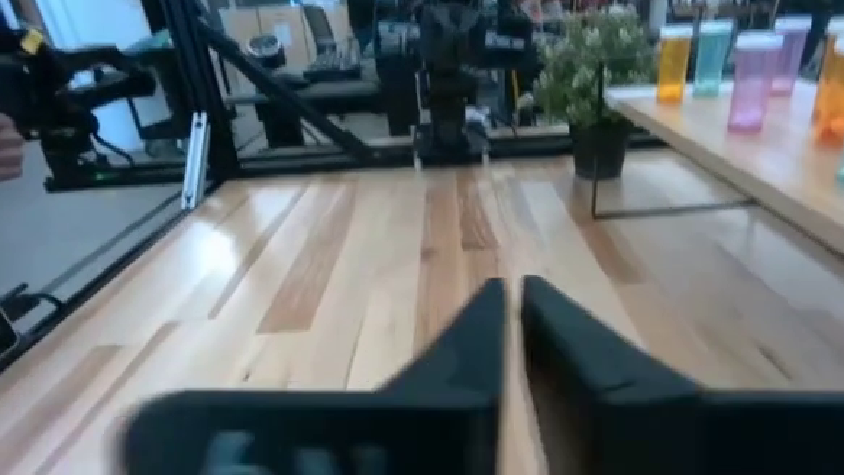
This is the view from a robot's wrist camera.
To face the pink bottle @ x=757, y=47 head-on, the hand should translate 0.178 metres right and 0.053 metres up.
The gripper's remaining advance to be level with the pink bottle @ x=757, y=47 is 0.227 metres.
